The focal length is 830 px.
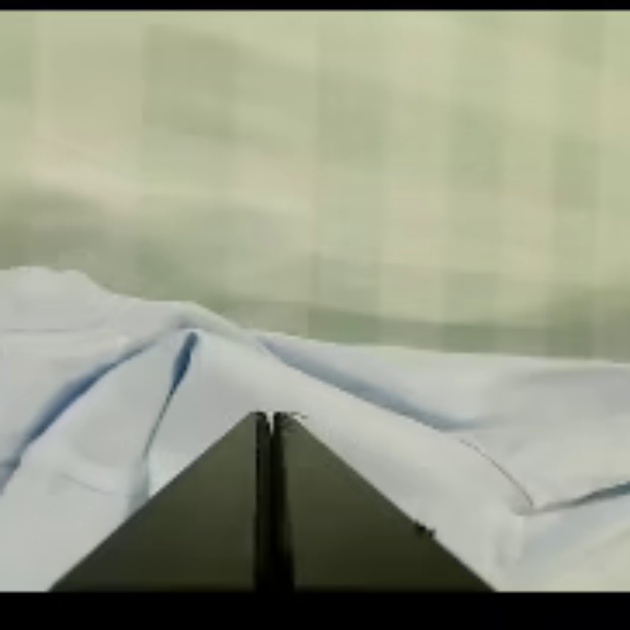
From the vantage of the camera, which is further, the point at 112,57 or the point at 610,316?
the point at 610,316

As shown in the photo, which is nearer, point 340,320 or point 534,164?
point 340,320

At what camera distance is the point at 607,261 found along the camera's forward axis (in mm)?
461

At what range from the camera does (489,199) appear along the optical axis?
40.2cm

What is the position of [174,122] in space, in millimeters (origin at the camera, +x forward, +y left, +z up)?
(299, 51, 70)

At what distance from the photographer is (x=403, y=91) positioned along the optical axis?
1.201 ft

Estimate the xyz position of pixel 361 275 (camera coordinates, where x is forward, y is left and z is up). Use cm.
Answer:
(35.4, -2.0, 1.7)

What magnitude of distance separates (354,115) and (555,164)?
13.5cm

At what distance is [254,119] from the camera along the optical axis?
0.319 metres

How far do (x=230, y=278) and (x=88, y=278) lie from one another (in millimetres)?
57

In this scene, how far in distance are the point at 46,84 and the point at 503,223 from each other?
22.9cm

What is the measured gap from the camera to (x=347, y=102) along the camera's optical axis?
1.140ft

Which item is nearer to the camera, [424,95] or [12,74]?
[12,74]

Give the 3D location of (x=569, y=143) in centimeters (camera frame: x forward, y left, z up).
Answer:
(43.8, -13.2, 8.9)

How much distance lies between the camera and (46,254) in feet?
0.885

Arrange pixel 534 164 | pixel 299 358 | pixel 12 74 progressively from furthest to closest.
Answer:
1. pixel 534 164
2. pixel 299 358
3. pixel 12 74

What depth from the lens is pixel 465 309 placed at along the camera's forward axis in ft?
1.291

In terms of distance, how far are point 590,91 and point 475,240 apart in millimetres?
119

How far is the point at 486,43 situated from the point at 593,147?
0.310 ft

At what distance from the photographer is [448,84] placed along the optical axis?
0.383 meters

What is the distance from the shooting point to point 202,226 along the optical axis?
30.6cm

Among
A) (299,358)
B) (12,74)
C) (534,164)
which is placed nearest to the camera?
(12,74)

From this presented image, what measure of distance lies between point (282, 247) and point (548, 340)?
173mm
